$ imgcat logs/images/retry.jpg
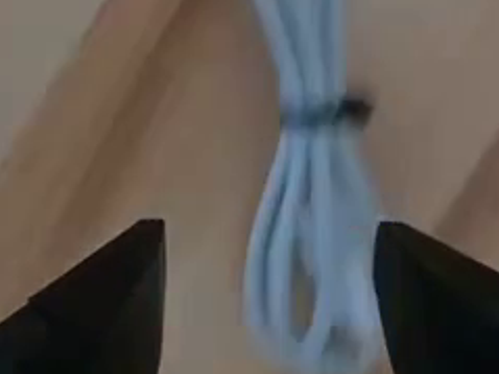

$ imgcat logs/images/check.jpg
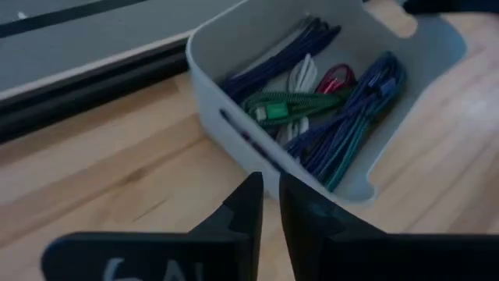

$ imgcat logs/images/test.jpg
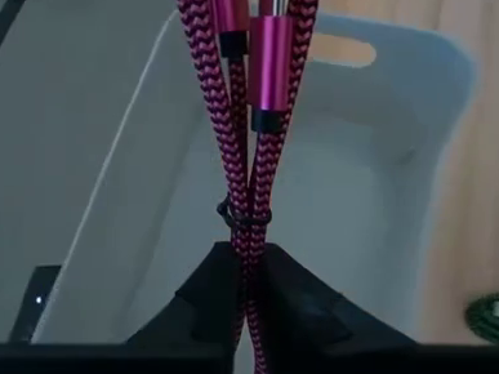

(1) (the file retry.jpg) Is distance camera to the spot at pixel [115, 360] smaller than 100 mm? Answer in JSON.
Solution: {"result": true}
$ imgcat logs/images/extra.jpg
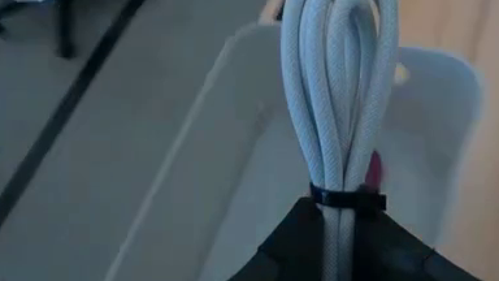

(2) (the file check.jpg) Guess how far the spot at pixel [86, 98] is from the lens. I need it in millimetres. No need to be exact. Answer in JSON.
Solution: {"result_mm": 190}
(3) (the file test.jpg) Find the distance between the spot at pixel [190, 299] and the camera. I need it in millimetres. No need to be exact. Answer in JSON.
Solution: {"result_mm": 73}
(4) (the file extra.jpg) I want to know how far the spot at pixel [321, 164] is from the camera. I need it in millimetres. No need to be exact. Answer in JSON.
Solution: {"result_mm": 94}
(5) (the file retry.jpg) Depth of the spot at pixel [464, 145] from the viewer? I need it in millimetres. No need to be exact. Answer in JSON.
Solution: {"result_mm": 164}
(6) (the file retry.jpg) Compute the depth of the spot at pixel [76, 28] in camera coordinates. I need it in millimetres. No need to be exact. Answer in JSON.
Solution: {"result_mm": 147}
